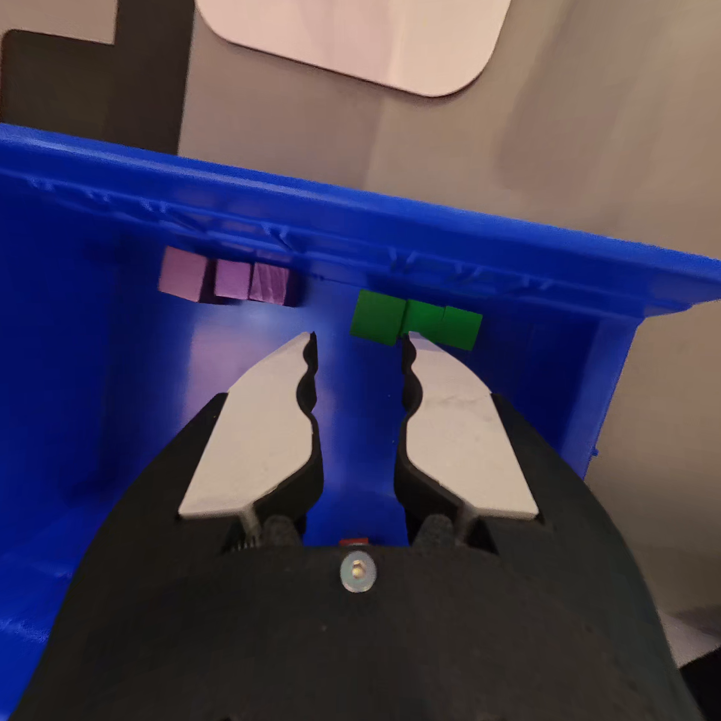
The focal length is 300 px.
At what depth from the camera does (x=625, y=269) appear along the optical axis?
0.265ft

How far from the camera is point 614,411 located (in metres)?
0.18

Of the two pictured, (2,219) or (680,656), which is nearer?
(2,219)

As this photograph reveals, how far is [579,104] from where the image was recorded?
0.16 m

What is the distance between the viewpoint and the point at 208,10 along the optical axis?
0.17 m

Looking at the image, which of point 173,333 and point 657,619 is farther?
point 173,333

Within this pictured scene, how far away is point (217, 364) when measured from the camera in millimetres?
198

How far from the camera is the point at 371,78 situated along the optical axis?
0.17 m

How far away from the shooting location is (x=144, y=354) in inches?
7.92

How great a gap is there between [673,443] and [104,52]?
40.9 cm

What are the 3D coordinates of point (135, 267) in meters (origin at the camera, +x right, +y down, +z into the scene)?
(-0.145, -0.060, 0.194)

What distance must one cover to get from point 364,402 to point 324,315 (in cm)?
5.9

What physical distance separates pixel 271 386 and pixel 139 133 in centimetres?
20.3

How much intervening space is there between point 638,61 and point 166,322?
30.2 cm

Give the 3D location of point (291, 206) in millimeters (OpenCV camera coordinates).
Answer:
(-20, -46, 89)

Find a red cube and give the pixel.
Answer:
(353, 541)

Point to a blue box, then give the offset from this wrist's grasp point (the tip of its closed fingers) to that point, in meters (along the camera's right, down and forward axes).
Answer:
[351, 218], offset (-0.003, -0.031, -0.054)

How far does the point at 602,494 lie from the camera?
7.36 inches

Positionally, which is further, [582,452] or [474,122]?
[474,122]
